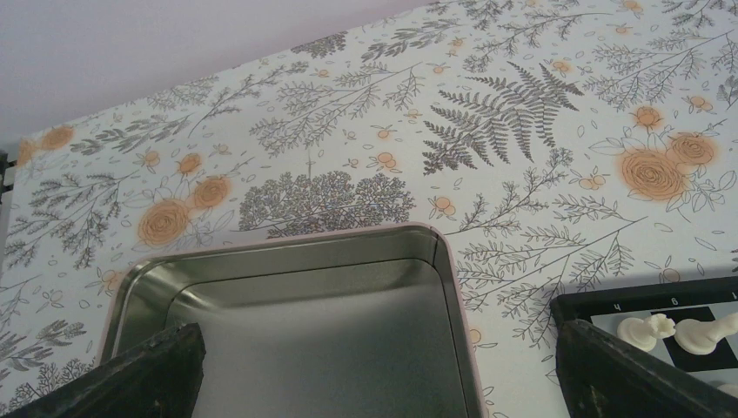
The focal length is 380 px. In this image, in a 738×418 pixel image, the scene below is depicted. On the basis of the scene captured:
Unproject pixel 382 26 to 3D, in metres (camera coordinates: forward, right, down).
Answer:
(0.380, 0.012, -0.184)

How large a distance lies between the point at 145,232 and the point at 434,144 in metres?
0.233

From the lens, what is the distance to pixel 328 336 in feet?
0.769

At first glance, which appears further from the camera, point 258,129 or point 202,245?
point 258,129

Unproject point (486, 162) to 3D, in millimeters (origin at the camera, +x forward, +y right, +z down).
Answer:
(288, 88, -35)

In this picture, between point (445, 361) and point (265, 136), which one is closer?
point (445, 361)

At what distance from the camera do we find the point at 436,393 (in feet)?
0.701

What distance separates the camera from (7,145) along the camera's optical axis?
1.187 ft

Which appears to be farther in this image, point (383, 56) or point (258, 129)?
point (383, 56)

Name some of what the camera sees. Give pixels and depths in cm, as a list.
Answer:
- pinkish silver tin (287,252): 21.1 cm
- floral desk (522,131): 29.9 cm

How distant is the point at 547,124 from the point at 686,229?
119 mm

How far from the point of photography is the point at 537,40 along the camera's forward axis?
1.149ft

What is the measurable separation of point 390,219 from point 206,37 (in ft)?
0.818

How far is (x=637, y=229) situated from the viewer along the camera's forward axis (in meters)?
0.250

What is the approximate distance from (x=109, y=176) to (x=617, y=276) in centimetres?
39.1

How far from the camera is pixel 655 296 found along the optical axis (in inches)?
8.34

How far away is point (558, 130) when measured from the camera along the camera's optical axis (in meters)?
0.297

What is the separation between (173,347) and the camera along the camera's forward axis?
83 millimetres
